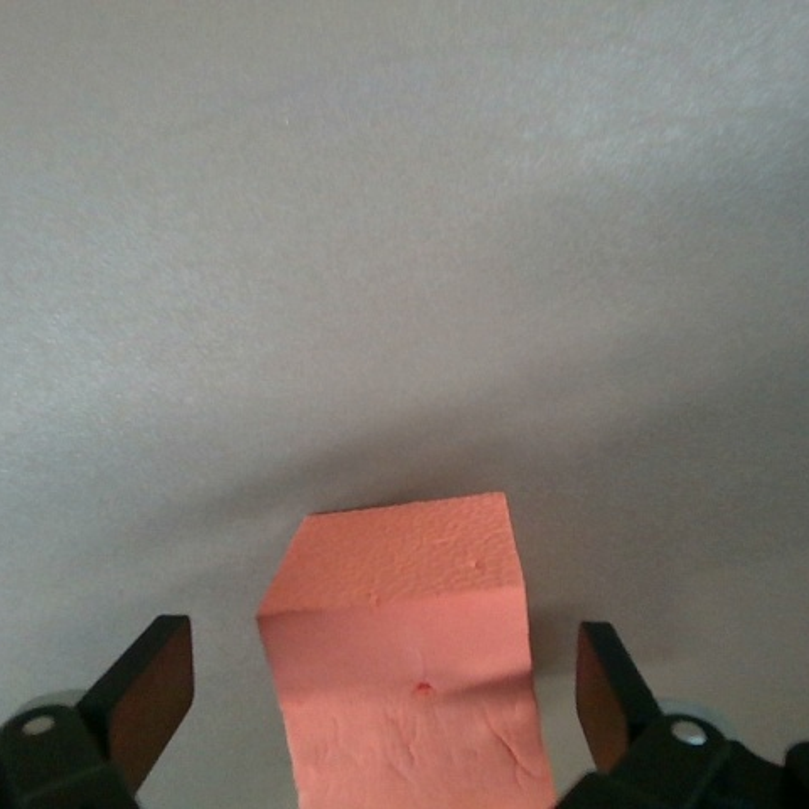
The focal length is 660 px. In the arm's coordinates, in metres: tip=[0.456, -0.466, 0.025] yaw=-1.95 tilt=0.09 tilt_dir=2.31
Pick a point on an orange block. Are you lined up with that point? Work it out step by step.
Orange block: at (393, 614)
Going straight down, the gripper lands at: (385, 658)
Offset right in the image ~ 0.006 m
Offset up in the image ~ 0.026 m
Image right, in the arm's axes = (cos(yaw), sin(yaw)) = (cos(-1.95), sin(-1.95)) = (-0.370, -0.929)
Image up, in the arm's axes = (-sin(yaw), cos(yaw)) = (0.929, -0.370)
Move = offset right * image right + offset up * image up = 0.006 * (-0.370, -0.929) + 0.026 * (0.929, -0.370) = (0.022, -0.015) m
New position = tip + move = (0.456, -0.466) + (0.022, -0.015) = (0.478, -0.481) m
Distance to move = sqrt(0.022**2 + (-0.015)**2) = 0.027 m
Lined up (within 0.02 m)? 0.027 >= 0.02, so no
